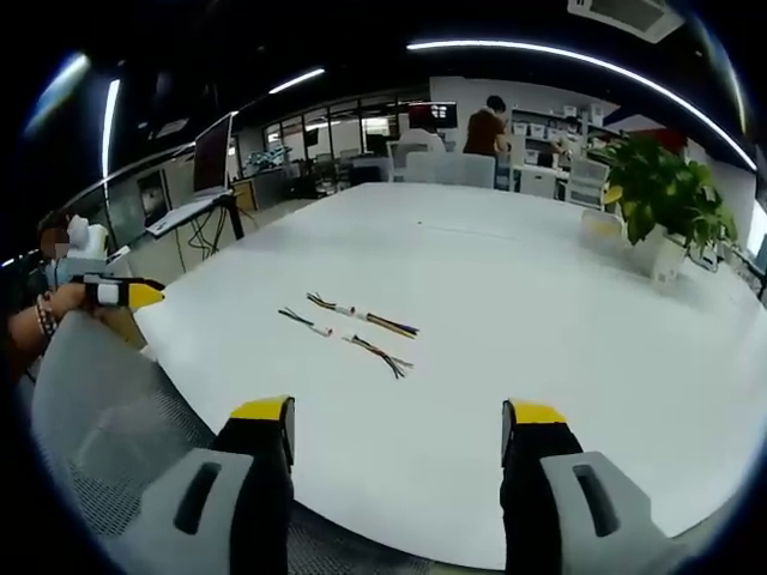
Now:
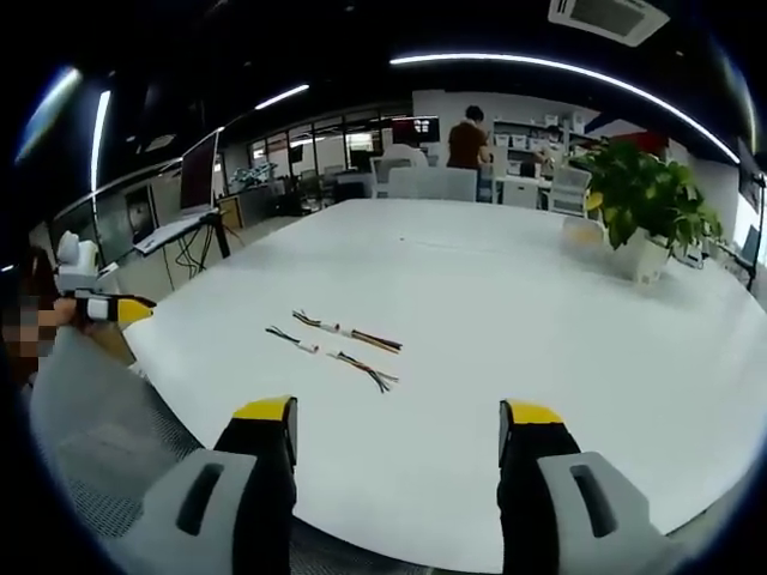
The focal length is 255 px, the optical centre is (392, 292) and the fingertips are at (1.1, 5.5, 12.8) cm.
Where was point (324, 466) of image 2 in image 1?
[334, 453]
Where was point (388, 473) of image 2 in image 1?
[399, 463]
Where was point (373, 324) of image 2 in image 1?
[389, 308]
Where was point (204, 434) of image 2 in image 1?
[213, 419]
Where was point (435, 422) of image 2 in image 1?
[449, 411]
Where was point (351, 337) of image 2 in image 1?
[366, 321]
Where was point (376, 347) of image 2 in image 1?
[392, 332]
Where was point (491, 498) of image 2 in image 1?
[495, 497]
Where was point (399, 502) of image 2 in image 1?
[408, 493]
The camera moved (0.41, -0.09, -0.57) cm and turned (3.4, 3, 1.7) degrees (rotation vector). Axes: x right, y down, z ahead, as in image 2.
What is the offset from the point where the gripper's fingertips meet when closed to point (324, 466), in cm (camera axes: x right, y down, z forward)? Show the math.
Match in image 1: (334, 453)
Lens distortion: too large to triangulate
Estimated depth ~ 17.0 cm
Right of the camera ~ -5.7 cm
Down from the camera ~ 14.5 cm
Offset = (right, down, depth) - fingertips = (-5.7, 14.5, 17.0) - (1.1, 5.5, 12.8) = (-6.8, 9.0, 4.2) cm
Would the fingertips close on that exact spot? no
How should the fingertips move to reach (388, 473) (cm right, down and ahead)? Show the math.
Match in image 1: (399, 463)
Lens distortion: too large to triangulate
Estimated depth ~ 16.5 cm
Right of the camera ~ -0.3 cm
Down from the camera ~ 14.4 cm
Offset = (right, down, depth) - fingertips = (-0.3, 14.4, 16.5) - (1.1, 5.5, 12.8) = (-1.4, 8.9, 3.7) cm
Would the fingertips close on that exact spot? no
